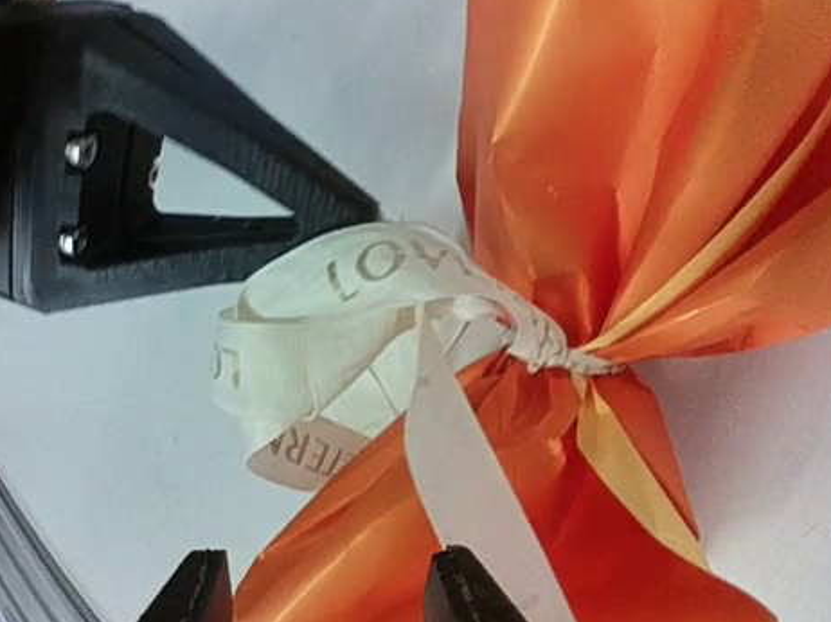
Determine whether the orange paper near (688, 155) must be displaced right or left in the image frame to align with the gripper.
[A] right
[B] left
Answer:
B
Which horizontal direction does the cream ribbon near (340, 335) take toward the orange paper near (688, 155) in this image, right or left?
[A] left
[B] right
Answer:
B
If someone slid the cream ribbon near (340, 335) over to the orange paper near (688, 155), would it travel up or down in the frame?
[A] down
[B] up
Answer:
B
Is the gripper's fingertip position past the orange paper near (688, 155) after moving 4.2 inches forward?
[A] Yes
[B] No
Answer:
A
